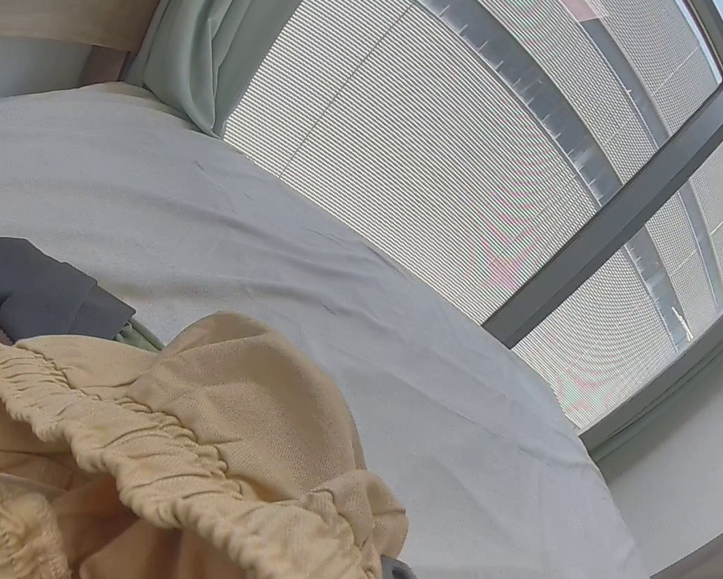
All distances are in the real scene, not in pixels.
Input: need distance the spot at <529, 405> to the spot at <134, 260>
Tell me briefly.
Output: Around 1.025 metres.
Input: Kindly provide the distance between the spot at <158, 290> and the spot at <381, 77>. Tell me briefly.
Output: roughly 0.980 metres
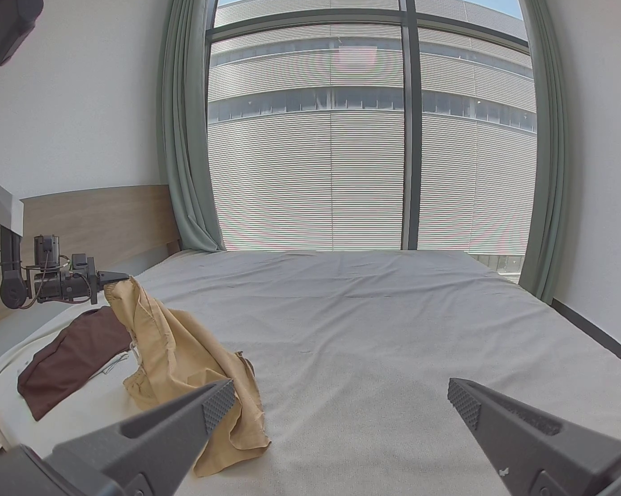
Input: need distance the spot at <273, 58> to the spot at <234, 206>
Tell me briefly.
Output: Around 1.071 metres.
Input: Kindly provide the distance between the spot at <337, 74> and the spot at <287, 59>. Tell me briefly.
Output: roughly 0.367 metres
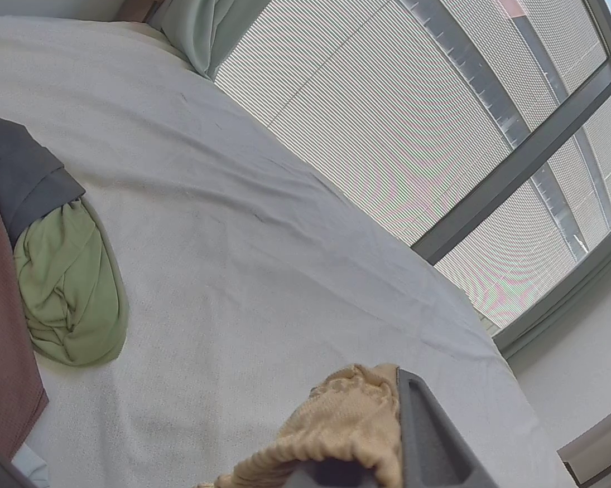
Input: need distance the spot at <314, 228> to the spot at <162, 269>
Tell me briefly.
Output: Around 0.436 metres.
Input: Kindly provide the distance between the spot at <338, 178> and the spot at <573, 186>. Tell me briefly.
Output: roughly 1.375 metres
